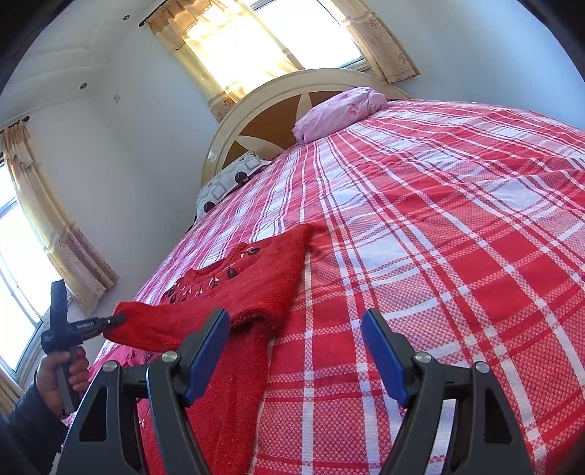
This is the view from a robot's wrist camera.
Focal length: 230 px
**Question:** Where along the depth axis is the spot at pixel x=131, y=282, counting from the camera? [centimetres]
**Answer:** 142 centimetres

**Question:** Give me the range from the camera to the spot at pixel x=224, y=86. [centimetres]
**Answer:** 132 centimetres

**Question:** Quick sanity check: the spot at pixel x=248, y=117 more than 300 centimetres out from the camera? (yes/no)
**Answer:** no

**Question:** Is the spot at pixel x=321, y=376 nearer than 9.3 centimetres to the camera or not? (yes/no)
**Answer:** no

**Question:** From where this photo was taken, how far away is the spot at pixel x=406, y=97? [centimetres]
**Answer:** 117 centimetres

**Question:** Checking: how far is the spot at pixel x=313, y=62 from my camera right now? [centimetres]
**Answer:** 123 centimetres

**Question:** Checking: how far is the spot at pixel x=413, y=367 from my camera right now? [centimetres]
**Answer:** 6 centimetres

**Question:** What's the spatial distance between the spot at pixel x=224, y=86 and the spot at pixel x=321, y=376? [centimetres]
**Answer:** 189 centimetres

